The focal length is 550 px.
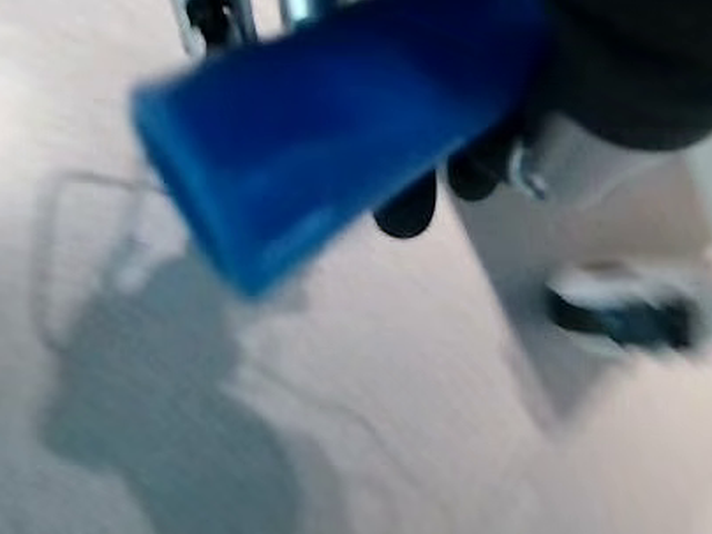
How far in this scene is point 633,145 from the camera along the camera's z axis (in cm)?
9.0

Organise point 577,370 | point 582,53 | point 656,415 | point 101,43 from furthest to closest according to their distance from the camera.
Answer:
point 656,415, point 577,370, point 101,43, point 582,53

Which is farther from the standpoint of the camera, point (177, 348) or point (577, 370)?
point (577, 370)

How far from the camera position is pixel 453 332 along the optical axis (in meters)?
0.490

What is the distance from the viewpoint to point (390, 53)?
90 millimetres

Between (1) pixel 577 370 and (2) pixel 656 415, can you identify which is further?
(2) pixel 656 415

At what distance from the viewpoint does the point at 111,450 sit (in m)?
0.382

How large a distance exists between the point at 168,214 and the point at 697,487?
25.25 inches

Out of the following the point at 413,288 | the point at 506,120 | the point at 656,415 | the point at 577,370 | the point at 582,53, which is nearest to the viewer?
the point at 582,53

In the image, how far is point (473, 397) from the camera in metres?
0.502

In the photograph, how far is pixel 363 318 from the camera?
0.456 meters

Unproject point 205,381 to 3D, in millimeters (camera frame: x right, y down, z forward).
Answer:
(-107, 81, 408)

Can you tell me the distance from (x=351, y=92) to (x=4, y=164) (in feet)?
1.130

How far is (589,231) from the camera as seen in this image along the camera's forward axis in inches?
21.70

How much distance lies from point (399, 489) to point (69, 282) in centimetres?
30.0

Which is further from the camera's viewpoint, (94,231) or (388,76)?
(94,231)

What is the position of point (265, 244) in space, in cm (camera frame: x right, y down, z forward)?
(-1.6, -0.4, 9.6)

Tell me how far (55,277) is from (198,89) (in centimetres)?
32.1

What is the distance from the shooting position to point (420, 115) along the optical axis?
0.088m

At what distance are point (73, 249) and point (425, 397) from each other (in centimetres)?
29.5

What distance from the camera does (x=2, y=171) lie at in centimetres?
35.3

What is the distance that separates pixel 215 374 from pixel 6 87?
0.752 feet

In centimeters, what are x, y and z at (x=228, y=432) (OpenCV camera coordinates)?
(-9.2, 12.0, 41.5)
